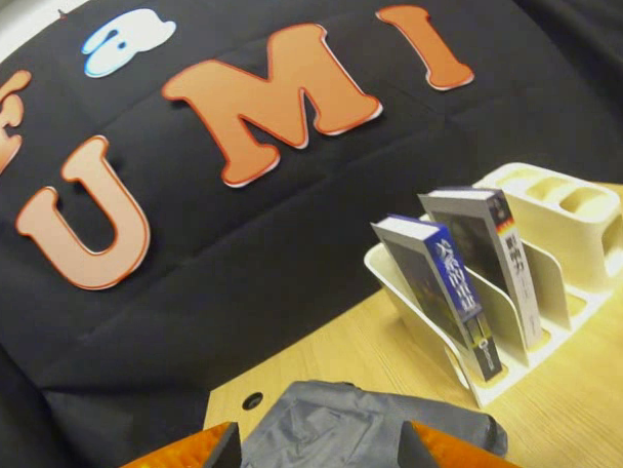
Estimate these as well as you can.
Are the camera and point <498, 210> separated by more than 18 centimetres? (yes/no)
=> yes
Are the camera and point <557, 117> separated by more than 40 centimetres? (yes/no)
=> yes
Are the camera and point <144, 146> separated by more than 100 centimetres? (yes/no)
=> no
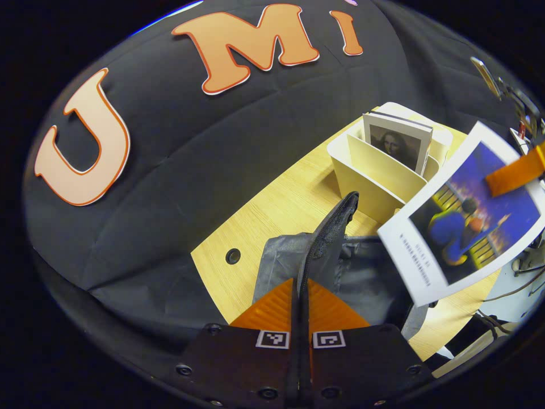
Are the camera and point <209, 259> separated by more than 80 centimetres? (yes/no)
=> no
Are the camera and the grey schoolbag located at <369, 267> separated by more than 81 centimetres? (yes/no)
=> no
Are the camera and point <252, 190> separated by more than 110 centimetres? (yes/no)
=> no
